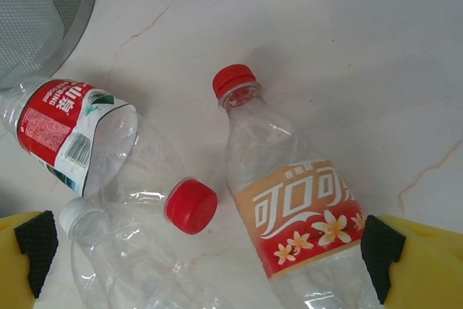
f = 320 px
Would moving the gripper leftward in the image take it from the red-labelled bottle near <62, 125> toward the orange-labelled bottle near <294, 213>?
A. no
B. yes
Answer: A
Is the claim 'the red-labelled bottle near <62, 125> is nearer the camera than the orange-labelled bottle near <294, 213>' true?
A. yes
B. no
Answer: B
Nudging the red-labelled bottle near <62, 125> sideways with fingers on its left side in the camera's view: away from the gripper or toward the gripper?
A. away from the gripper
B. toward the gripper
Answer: B
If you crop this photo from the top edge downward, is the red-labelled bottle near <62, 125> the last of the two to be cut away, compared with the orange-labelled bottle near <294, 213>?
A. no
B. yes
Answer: A
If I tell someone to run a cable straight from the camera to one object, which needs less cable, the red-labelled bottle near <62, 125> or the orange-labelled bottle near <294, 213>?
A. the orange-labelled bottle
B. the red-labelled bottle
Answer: A
